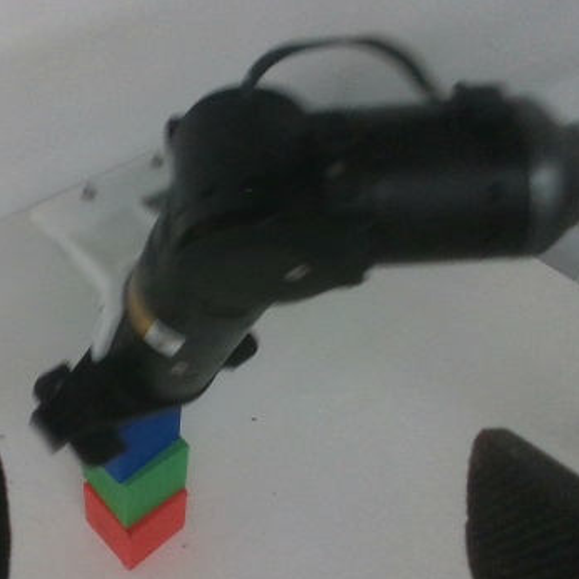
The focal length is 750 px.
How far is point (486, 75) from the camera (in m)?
1.034
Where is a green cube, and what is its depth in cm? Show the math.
Position in the image: (135, 496)
Endpoints: (102, 498), (185, 473)
Apparent size = sqrt((185 - 102)^2 + (498 - 473)^2) = 87 px
Real size: about 5.5 cm
Distance from the camera = focal length * real size / apparent size = 750 * 5.5 / 87 = 47.4 cm
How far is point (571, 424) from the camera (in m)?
0.639
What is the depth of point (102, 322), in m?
0.339
